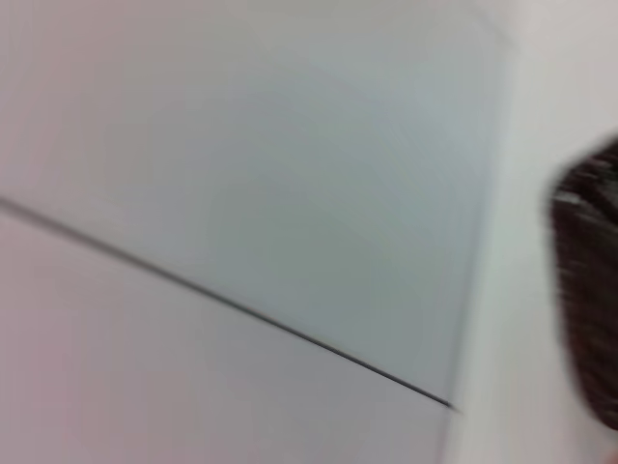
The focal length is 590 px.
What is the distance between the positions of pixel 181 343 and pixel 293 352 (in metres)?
0.10

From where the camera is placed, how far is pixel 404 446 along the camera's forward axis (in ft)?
1.71

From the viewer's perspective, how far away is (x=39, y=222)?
0.35m

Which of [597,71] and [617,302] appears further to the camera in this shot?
[597,71]

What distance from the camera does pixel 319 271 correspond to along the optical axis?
1.578 feet

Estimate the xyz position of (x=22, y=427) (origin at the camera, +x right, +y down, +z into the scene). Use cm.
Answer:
(-15.8, 10.9, 33.5)

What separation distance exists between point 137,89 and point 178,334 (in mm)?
168

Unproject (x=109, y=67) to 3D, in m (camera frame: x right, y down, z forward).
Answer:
(-0.127, -0.110, 0.391)

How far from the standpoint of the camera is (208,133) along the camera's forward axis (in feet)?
1.42

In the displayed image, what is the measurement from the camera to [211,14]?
44.8cm

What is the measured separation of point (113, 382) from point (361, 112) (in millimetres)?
314

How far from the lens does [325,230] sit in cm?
49.2

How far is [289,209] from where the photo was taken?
1.540 feet

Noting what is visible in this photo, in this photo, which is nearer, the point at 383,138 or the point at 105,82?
the point at 105,82

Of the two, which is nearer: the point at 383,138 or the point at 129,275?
the point at 129,275

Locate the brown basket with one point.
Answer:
(589,291)

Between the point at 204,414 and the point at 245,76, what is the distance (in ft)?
0.83

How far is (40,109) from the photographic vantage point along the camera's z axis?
360 mm
